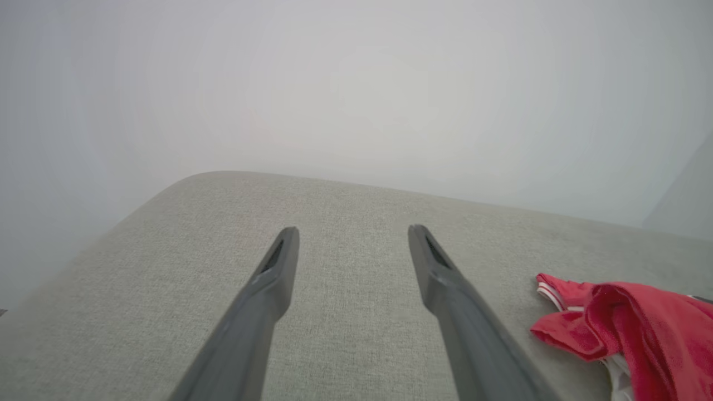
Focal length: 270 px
Operator: camera to pixel (259, 21) distance pls
Measure in centimeters. Leave out the unit.
Robot: 46.2
Operator: camera to pixel (562, 72) distance pls
Measure in centimeters. Leave out the unit.
Robot: 50.5
Operator: camera to pixel (167, 350) distance pls
Measure in centimeters. Leave out the unit.
Robot: 19.0
